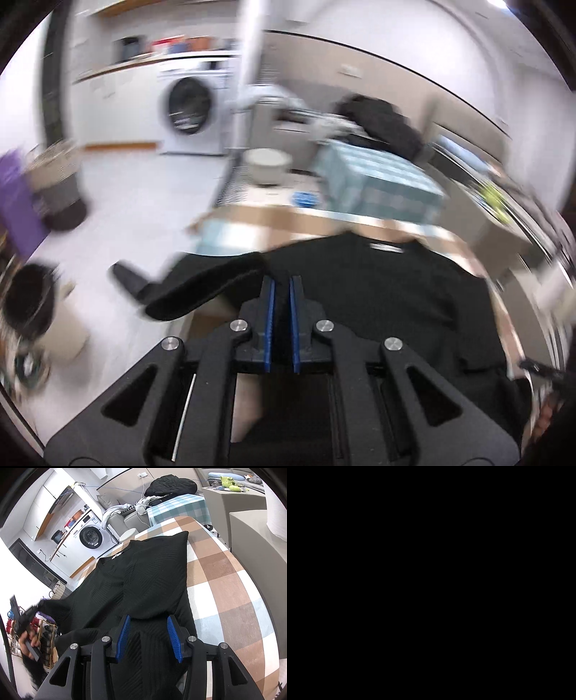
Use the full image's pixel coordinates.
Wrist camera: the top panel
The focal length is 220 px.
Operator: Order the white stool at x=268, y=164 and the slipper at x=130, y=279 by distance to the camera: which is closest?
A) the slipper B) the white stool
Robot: A)
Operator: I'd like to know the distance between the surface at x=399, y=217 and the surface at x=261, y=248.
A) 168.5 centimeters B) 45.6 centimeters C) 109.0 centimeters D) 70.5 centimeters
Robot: C)
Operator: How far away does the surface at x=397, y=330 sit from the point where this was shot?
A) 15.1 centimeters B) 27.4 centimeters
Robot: B)
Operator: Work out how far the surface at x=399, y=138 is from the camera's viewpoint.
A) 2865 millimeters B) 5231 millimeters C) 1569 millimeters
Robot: C)
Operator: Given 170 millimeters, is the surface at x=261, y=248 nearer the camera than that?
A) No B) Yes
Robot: A)
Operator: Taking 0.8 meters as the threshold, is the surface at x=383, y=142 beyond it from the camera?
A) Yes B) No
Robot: A)
